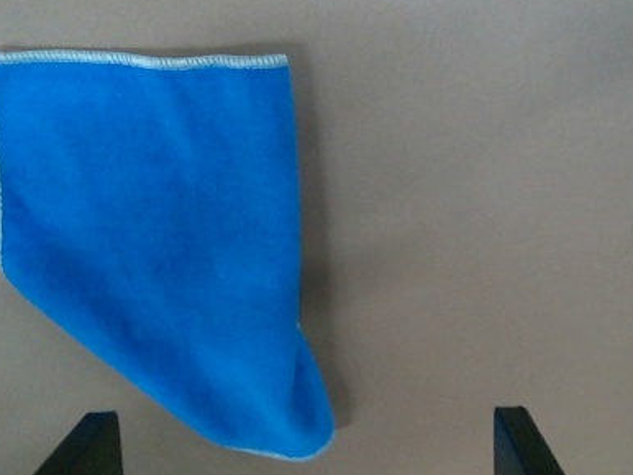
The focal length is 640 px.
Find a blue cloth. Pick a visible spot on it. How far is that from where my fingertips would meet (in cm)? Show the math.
Where the fingertips would meet: pixel (309, 418), depth ≈ 16.4 cm
Blue cloth: pixel (145, 200), depth ≈ 35.8 cm
Forward = object depth - fingertip depth = 35.8 - 16.4 = 19.4 cm
Right of the fingertips ≈ -10.5 cm
Down from the fingertips ≈ -5.2 cm
Straight-line distance = √(forward² + right² + down²) = √(19.4² + (-10.5)² + (-5.2)²) = 22.7 cm
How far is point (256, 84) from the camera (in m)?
0.322
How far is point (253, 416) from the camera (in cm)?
37.5
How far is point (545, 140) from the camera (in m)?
0.338
